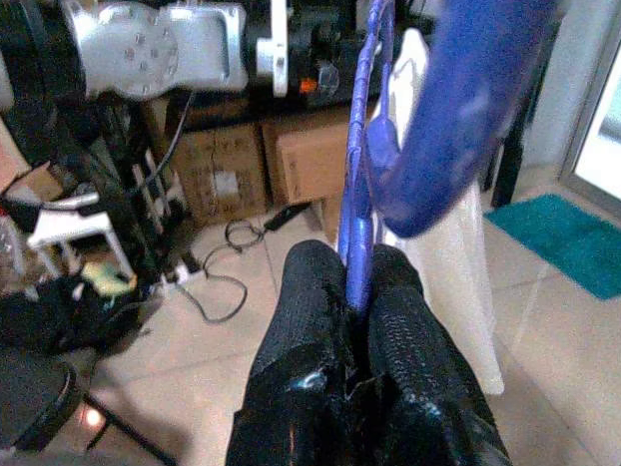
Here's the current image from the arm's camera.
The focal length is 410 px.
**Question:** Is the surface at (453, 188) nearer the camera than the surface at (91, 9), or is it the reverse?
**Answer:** the surface at (453, 188)

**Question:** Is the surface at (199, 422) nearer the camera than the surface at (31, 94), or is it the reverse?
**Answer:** the surface at (31, 94)

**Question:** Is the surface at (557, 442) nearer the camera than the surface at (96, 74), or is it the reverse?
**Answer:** the surface at (96, 74)

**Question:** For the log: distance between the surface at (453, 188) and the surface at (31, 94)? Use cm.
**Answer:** 28.4 cm

